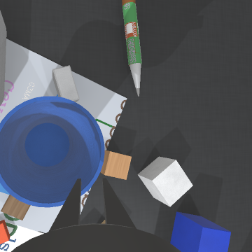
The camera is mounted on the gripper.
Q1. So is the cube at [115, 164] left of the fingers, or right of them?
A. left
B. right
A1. B

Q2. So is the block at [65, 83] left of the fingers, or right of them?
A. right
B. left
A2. B

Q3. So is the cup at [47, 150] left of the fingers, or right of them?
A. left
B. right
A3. A

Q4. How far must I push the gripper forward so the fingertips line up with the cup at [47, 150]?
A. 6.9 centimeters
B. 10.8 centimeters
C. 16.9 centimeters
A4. B

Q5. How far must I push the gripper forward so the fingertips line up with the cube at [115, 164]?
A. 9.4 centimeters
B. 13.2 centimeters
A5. A

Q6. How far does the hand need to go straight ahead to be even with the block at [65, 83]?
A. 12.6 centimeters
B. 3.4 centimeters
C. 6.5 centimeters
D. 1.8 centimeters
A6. A

